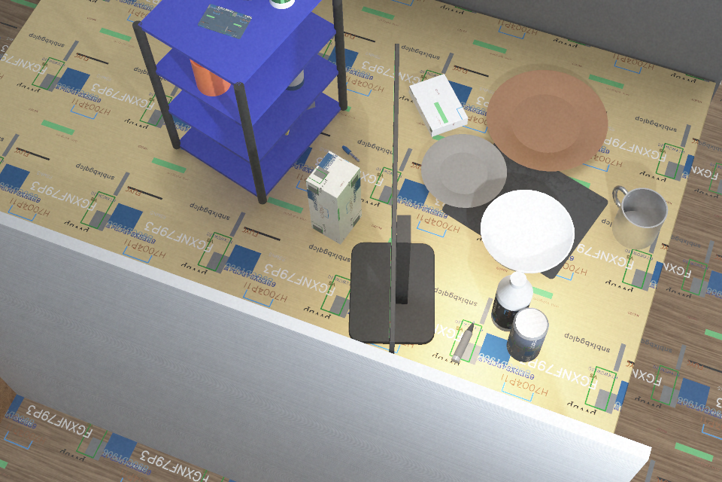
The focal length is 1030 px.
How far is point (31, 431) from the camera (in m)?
2.93
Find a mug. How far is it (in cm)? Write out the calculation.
Pixel: (640, 214)
Edge pixels: (640, 188), (640, 248)
Apparent span = 248 - 188 = 60 px
Physical span ≈ 12.2 cm
Depth = focal length · physical span / apparent span = 1030 · 12.2 / 60 = 209.4 cm
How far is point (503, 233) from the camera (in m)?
2.13
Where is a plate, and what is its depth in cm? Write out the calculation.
Pixel: (547, 120)
Edge pixels: (486, 120), (608, 120)
Apparent span = 608 - 486 = 122 px
Physical span ≈ 26.1 cm
Depth = focal length · physical span / apparent span = 1030 · 26.1 / 122 = 220.4 cm
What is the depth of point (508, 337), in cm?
203.5
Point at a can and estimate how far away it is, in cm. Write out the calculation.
Pixel: (527, 334)
Edge pixels: (511, 329), (543, 340)
Apparent span = √((543 - 511)² + (340 - 329)²) = 34 px
Physical span ≈ 6.2 cm
Depth = focal length · physical span / apparent span = 1030 · 6.2 / 34 = 187.8 cm
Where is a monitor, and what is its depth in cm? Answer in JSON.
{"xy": [377, 276], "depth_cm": 208.9}
